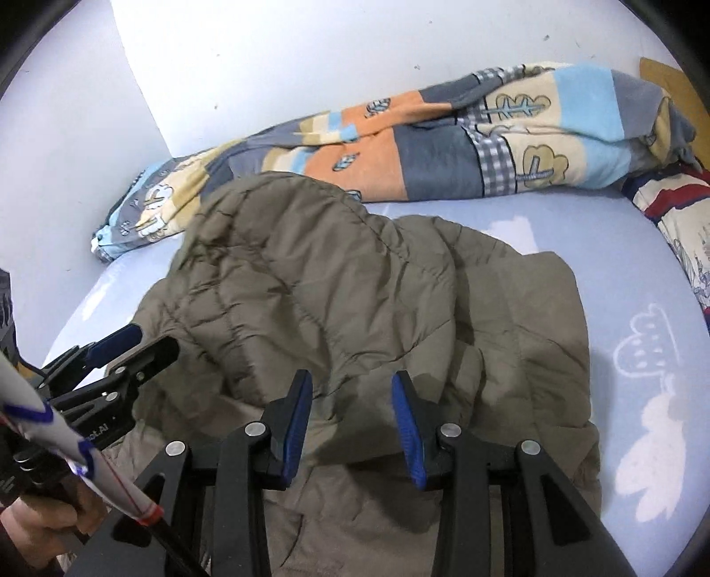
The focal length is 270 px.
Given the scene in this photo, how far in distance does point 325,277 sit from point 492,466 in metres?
0.134

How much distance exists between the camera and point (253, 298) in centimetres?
15.9

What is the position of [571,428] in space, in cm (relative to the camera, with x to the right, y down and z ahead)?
(13.7, 7.5, 11.5)

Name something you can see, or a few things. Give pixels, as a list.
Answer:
- sheet (643, 355)

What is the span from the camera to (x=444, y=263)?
6.74 inches

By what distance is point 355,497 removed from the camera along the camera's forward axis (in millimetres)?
122

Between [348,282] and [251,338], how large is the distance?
2.54 inches

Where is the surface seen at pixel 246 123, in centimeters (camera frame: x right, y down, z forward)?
(-38.6, -68.1, 79.0)

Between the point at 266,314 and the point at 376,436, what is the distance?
90 mm

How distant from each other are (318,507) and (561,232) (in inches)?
15.77

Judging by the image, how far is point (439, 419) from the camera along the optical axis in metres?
0.083

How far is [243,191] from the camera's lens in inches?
7.57

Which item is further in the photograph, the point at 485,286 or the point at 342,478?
the point at 485,286

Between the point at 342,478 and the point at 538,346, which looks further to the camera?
the point at 538,346

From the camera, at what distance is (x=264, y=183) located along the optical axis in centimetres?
19.4

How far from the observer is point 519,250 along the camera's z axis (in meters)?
0.284

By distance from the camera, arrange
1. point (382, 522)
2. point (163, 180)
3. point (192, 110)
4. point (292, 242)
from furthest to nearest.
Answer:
point (192, 110), point (163, 180), point (292, 242), point (382, 522)

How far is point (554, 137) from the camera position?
10.34 inches
